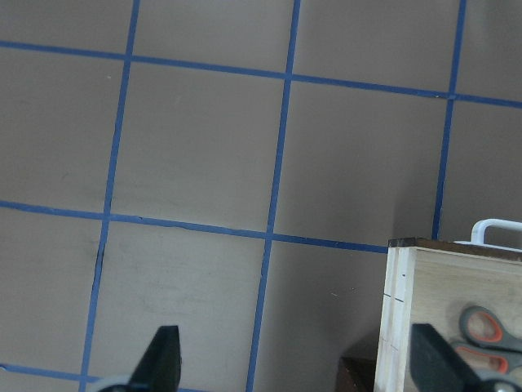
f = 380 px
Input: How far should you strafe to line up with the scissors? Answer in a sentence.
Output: In the left-right direction, the scissors are displaced from the claw by 24.8 centimetres to the right.
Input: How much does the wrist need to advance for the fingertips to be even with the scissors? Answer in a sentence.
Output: The forward distance from the fingertips along the tool axis to the scissors is 25.1 centimetres.
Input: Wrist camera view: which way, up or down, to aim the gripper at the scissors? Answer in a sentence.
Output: To point straight at the scissors, the robot's hand shifts in its camera picture down.
